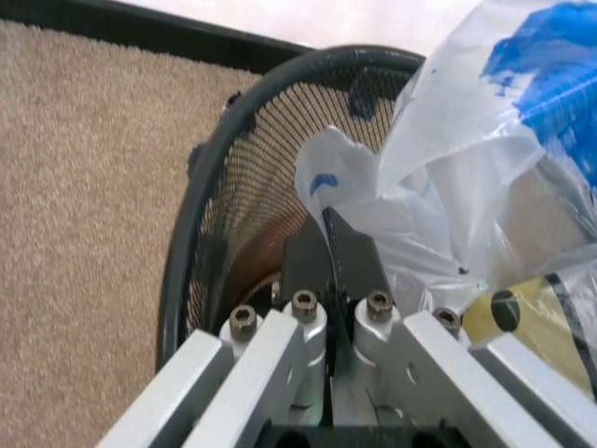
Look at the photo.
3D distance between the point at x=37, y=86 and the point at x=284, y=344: 46.2 centimetres
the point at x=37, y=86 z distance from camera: 37.3 centimetres
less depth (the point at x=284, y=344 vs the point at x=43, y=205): The point at x=284, y=344
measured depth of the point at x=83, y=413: 28.6 centimetres
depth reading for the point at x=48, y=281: 31.2 centimetres
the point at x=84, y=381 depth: 29.4 centimetres
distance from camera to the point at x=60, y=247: 32.5 centimetres
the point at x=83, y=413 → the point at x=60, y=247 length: 13.3 centimetres
